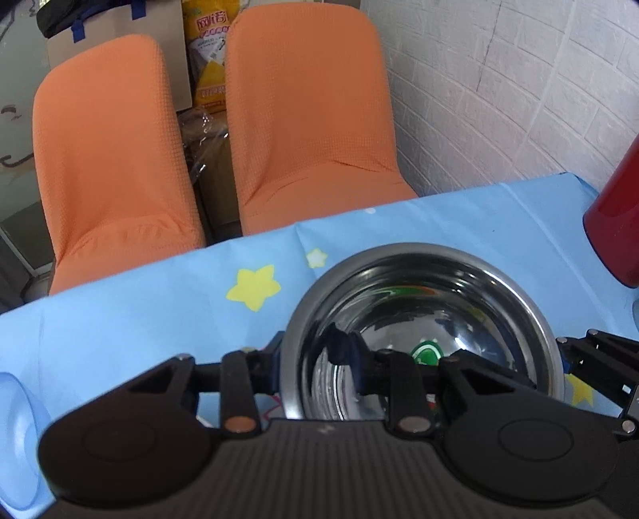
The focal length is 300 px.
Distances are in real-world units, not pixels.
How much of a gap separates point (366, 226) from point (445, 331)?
0.109m

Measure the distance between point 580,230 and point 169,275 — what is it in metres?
0.446

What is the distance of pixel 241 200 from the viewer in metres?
0.590

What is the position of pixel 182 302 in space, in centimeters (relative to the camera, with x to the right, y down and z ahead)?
(-10.2, 2.6, 18.8)

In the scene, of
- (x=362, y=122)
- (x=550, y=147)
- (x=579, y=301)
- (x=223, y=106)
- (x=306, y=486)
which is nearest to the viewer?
(x=306, y=486)

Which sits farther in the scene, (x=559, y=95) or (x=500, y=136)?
(x=500, y=136)

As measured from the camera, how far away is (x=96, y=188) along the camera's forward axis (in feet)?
1.495

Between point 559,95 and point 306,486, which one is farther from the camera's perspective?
point 559,95

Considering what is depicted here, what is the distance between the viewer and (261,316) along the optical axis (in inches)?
7.41

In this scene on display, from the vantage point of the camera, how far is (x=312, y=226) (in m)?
0.237

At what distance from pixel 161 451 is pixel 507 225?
31.5cm

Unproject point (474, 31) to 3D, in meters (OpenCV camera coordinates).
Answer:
(0.301, -0.488, 0.418)

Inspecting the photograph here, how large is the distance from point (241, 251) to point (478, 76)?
0.596 metres

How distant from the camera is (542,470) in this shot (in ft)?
0.119

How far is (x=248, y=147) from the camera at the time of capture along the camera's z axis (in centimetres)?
54.3

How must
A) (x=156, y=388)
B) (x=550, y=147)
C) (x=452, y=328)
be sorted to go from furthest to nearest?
(x=550, y=147) → (x=452, y=328) → (x=156, y=388)

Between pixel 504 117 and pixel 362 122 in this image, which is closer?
pixel 504 117

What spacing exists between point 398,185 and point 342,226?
0.465m

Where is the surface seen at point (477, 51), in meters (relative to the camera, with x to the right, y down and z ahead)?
(0.306, -0.447, 0.442)

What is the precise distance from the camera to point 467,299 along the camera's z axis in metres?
0.164

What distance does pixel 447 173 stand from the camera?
685 millimetres

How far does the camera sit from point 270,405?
0.153 metres

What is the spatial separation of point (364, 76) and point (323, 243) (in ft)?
1.683
